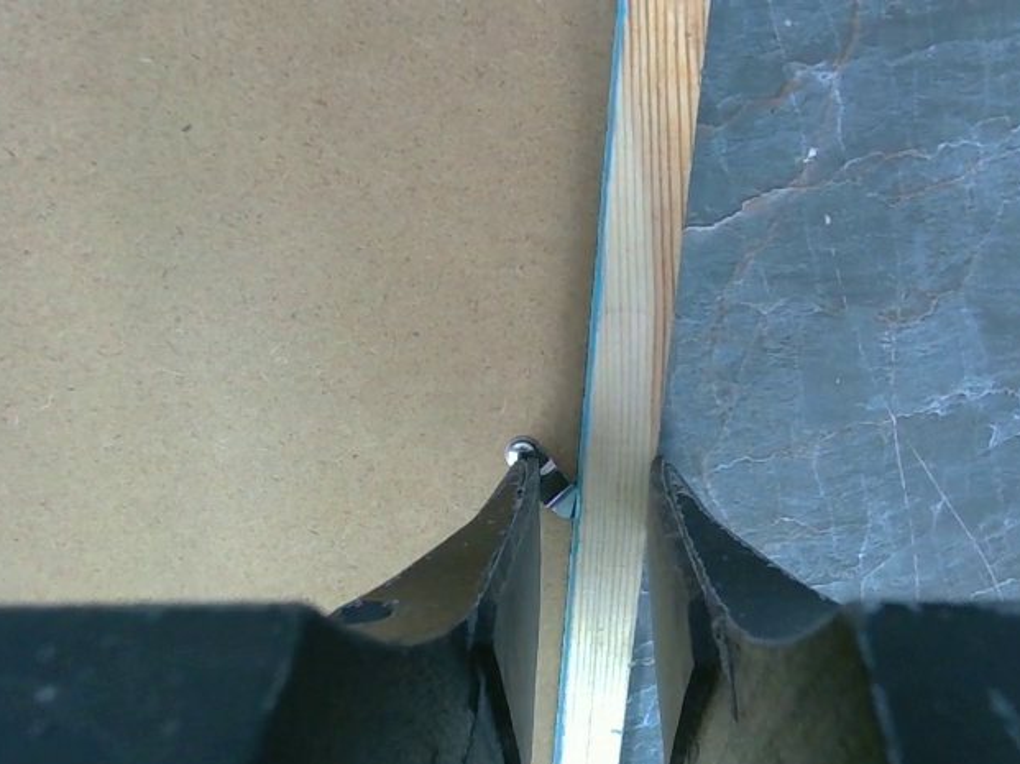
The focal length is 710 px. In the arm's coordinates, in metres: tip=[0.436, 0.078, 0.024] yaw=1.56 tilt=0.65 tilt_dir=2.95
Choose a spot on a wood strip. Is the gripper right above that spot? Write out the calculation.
Wood strip: pixel (611, 543)
Going straight down, the gripper lands at: (594, 465)
Gap right in the picture ≈ 0.004 m
Gap up in the picture ≈ -0.019 m
Picture right, in the arm's axes = (cos(yaw), sin(yaw)) = (cos(1.56), sin(1.56)) = (0.011, 1.000)
Picture up, in the arm's axes = (-sin(yaw), cos(yaw)) = (-1.000, 0.011)
Move = gap right · picture right + gap up · picture up = 0.004 · (0.011, 1.000) + (-0.019) · (-1.000, 0.011) = (0.019, 0.004) m
Target = tip + move = (0.436, 0.078) + (0.019, 0.004) = (0.455, 0.082) m
Distance to move = √(0.019² + 0.004²) = 0.019 m
Lined up (within 0.02 m)? 0.019 < 0.02, so yes
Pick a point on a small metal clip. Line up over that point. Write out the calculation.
Small metal clip: pixel (559, 488)
Going straight down, the gripper lands at: (594, 465)
Gap right in the picture ≈ -0.008 m
Gap up in the picture ≈ -0.006 m
Picture right, in the arm's axes = (cos(yaw), sin(yaw)) = (cos(1.56), sin(1.56)) = (0.011, 1.000)
Picture up, in the arm's axes = (-sin(yaw), cos(yaw)) = (-1.000, 0.011)
Move = gap right · picture right + gap up · picture up = -0.008 · (0.011, 1.000) + (-0.006) · (-1.000, 0.011) = (0.006, -0.008) m
Target = tip + move = (0.436, 0.078) + (0.006, -0.008) = (0.442, 0.070) m
Distance to move = √(0.006² + (-0.008)²) = 0.010 m
Already lined up (within 0.02 m)? 0.010 < 0.02, so yes
